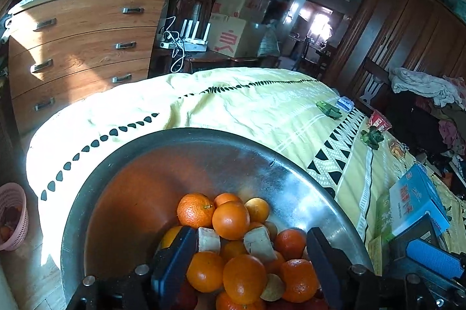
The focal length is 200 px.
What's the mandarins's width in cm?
3.5

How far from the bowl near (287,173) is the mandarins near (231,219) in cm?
11.0

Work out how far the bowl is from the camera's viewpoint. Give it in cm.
25.5

